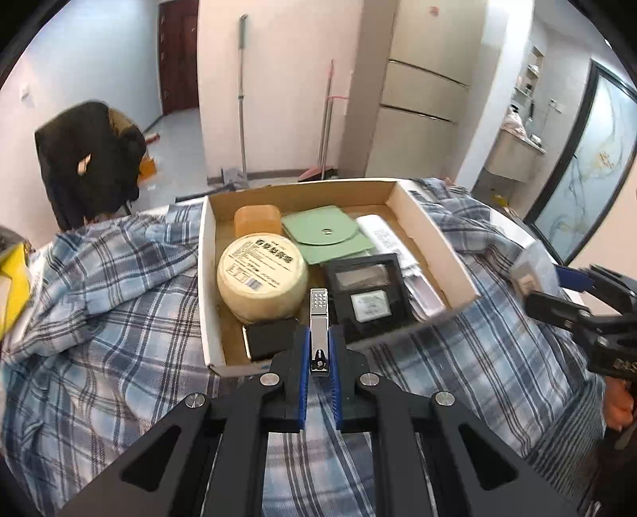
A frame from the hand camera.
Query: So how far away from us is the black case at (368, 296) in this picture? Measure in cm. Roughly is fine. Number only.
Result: 18
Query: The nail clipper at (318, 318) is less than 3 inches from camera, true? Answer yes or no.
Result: No
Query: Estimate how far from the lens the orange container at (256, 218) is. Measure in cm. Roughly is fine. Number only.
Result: 20
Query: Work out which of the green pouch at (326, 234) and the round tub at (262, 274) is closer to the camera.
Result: round tub
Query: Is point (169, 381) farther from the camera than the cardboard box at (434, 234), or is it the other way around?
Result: cardboard box at (434, 234)
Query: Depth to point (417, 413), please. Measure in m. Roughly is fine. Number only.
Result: 0.06
